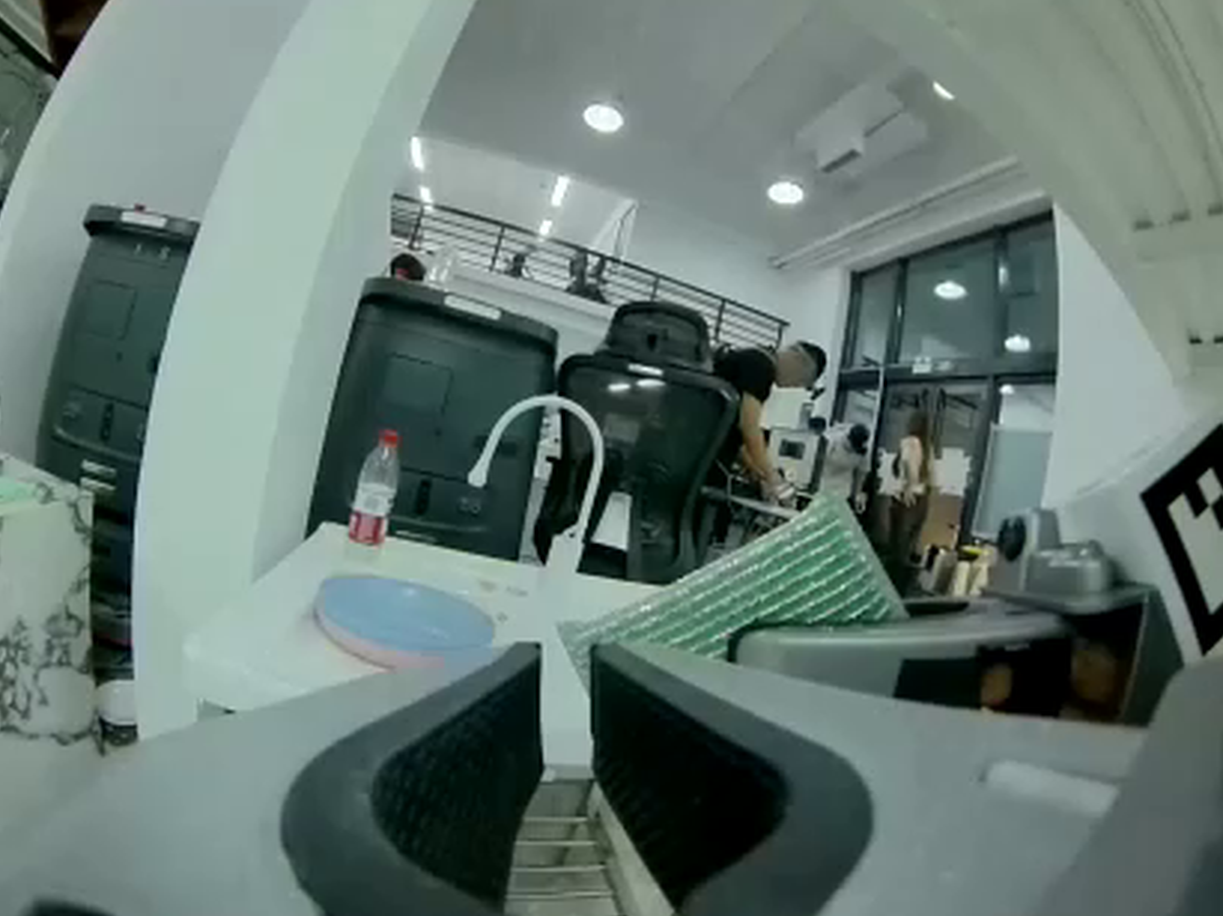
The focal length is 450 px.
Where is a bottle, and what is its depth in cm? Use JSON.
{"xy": [374, 496], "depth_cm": 71.1}
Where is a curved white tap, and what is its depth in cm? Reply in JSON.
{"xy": [568, 544], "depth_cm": 80.1}
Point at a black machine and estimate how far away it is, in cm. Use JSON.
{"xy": [434, 365], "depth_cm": 103.6}
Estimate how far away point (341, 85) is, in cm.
57.2
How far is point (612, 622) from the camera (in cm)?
15.2
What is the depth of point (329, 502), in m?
0.987
